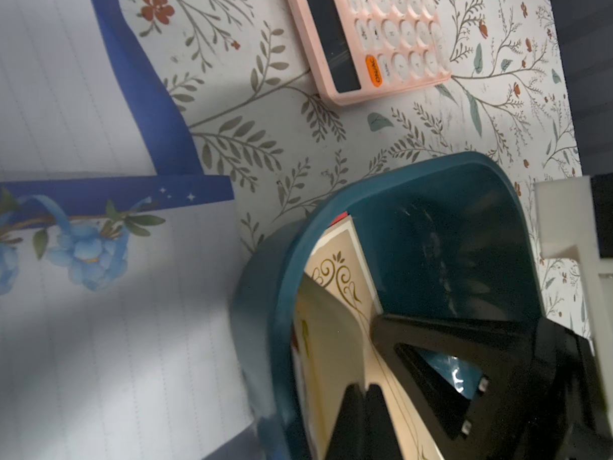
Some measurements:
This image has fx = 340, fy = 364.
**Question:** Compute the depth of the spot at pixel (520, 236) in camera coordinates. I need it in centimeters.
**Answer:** 17.7 cm

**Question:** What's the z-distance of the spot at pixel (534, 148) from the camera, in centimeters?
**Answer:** 33.4 cm

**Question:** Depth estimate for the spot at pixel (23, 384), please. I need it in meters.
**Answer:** 0.119 m

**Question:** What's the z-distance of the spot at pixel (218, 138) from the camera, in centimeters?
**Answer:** 15.6 cm

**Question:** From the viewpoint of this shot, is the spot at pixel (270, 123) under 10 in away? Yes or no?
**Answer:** yes

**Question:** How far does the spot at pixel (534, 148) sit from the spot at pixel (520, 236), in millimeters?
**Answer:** 221 mm

